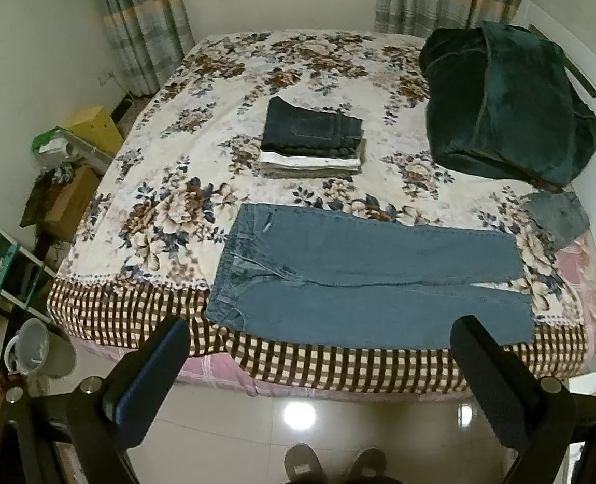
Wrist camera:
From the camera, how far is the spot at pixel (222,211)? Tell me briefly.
The estimated depth of the spot at pixel (222,211) from the camera is 36.7 in.
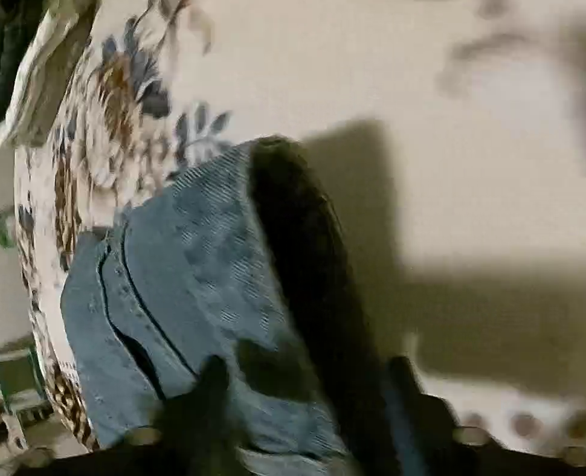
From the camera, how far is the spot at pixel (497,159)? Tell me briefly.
The estimated depth of the spot at pixel (497,159) from the camera is 4.5 in.
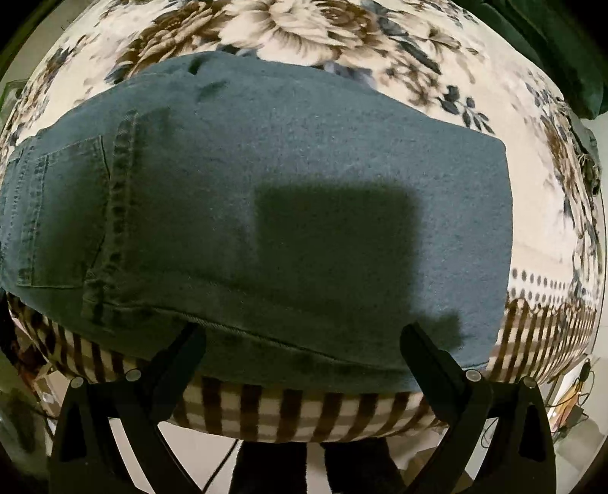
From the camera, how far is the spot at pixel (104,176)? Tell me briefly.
The estimated depth of the spot at pixel (104,176) from the camera is 7.8 in.
